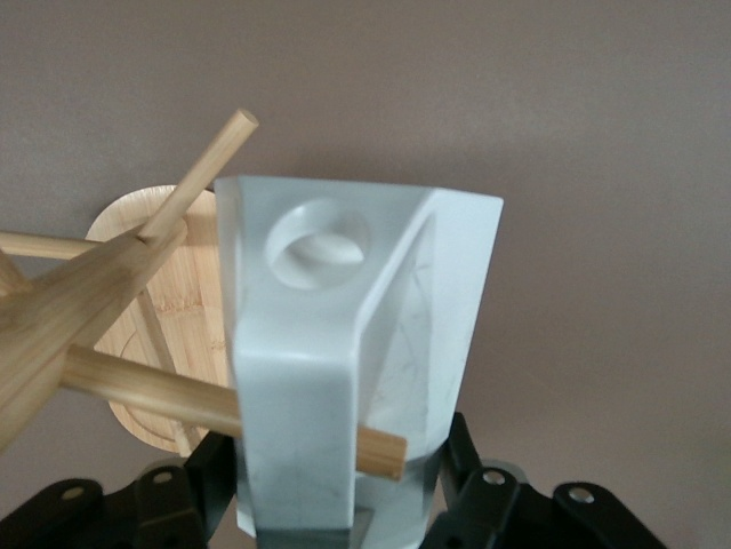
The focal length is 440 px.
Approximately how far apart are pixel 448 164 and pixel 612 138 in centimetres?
17.6

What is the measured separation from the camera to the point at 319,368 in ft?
0.289

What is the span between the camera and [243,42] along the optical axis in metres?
0.320

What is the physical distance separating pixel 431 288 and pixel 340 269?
3.0 cm

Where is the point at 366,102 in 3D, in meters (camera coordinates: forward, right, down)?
(0.354, -0.002, -0.142)

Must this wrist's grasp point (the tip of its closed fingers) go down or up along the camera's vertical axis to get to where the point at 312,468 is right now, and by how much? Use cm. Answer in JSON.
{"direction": "up", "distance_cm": 1.8}

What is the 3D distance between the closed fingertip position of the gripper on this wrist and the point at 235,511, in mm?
307

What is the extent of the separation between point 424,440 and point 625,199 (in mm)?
416

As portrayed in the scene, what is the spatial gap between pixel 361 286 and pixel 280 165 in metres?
0.272

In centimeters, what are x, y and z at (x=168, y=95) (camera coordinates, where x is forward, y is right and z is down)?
(31.5, -14.4, -13.1)

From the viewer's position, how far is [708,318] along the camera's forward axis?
1.701ft

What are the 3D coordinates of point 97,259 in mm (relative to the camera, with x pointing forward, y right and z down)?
(143, -89, -7)

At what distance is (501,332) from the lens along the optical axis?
44.1cm

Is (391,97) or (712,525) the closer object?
(391,97)

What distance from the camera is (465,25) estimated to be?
363 mm

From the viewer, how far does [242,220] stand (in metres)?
0.108

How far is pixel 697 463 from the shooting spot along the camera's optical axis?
0.573 m

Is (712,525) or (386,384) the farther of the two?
(712,525)

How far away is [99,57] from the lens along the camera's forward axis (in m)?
0.298

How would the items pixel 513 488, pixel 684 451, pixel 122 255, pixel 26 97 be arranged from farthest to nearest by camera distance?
pixel 684 451 > pixel 26 97 > pixel 122 255 > pixel 513 488

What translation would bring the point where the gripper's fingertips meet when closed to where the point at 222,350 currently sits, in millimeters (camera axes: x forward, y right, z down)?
(194, -109, -5)

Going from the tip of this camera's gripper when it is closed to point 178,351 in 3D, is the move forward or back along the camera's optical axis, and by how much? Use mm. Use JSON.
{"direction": "forward", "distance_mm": 184}

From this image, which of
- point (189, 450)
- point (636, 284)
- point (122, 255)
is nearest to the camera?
point (122, 255)

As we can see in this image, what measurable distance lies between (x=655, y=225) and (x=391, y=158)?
0.303 m

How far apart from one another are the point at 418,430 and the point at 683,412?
22.32 inches

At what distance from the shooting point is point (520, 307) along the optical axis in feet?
1.443

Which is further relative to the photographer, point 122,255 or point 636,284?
point 636,284
